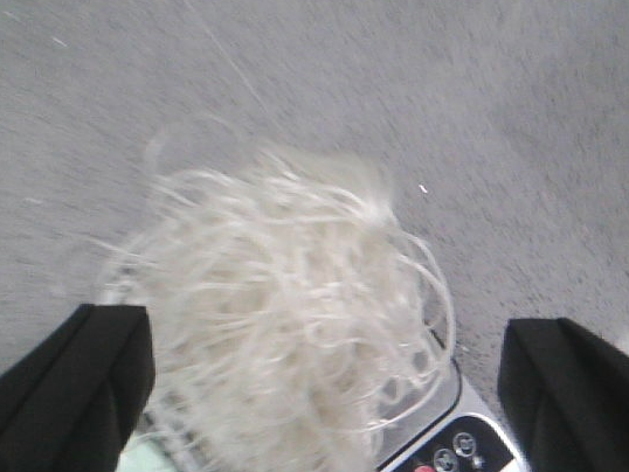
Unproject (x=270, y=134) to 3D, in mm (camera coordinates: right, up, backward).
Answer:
(-31, 72, -407)

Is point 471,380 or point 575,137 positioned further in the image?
point 575,137

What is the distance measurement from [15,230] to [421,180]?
26.3 centimetres

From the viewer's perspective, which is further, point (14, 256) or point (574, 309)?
point (574, 309)

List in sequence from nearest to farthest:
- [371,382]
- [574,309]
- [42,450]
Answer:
[42,450]
[371,382]
[574,309]

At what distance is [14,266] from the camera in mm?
326

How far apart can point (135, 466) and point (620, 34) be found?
1.833 feet

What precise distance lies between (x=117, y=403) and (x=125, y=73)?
0.36m

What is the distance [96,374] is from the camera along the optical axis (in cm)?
8.5

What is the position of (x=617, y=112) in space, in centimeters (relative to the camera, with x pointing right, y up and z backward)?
(26.5, 10.8, -49.3)

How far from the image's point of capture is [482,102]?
466 mm

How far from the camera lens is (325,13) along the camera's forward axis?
476 millimetres

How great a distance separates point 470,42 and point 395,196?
189 millimetres

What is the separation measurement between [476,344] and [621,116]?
0.897ft

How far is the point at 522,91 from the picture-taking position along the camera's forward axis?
481mm

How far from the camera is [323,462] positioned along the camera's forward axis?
0.26 metres

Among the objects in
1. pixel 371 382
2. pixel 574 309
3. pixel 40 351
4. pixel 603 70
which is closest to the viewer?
pixel 40 351

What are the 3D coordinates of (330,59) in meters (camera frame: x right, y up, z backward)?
(0.013, 0.141, -0.453)

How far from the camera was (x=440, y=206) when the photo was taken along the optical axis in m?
0.41

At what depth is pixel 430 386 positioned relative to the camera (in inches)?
11.94

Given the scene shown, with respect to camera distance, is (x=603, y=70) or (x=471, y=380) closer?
(x=471, y=380)

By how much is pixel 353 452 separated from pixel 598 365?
0.21m

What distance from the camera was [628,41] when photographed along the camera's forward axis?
1.792 feet
